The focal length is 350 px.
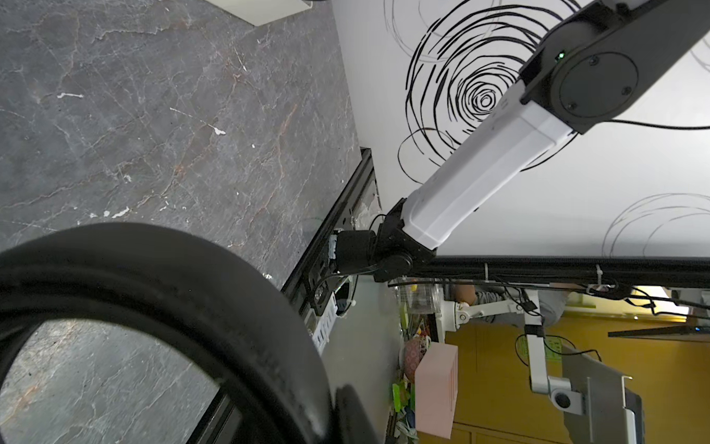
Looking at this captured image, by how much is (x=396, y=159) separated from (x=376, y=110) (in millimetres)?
111

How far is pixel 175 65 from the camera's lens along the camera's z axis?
260 mm

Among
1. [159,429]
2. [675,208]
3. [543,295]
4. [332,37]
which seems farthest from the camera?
[543,295]

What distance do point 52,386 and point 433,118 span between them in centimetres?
69.3

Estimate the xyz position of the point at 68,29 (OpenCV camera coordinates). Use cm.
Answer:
(-17.4, -10.9, 18.0)

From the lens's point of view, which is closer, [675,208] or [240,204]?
[240,204]

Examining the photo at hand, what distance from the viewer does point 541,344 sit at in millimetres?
795

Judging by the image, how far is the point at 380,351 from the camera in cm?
77.7

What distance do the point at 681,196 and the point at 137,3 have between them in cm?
86.6

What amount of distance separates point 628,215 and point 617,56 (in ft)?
1.72

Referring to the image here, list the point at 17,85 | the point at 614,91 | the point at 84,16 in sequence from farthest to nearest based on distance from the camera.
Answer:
the point at 614,91 > the point at 84,16 > the point at 17,85

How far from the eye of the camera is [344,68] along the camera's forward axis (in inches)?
27.81

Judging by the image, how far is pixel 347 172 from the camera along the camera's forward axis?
0.65 metres

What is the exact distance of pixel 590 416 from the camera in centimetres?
69.6

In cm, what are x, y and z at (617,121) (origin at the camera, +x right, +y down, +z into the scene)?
(43.4, -16.3, 66.0)

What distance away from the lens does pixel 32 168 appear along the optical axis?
0.535 feet

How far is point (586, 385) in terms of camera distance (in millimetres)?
725

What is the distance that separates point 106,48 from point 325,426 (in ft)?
0.84

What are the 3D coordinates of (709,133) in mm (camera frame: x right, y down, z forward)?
(551, -136, 642)

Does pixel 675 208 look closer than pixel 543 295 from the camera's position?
Yes

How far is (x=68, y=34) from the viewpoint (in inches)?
7.10

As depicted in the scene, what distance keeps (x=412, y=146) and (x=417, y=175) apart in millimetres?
63

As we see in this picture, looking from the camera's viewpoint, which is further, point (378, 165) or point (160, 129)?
point (378, 165)
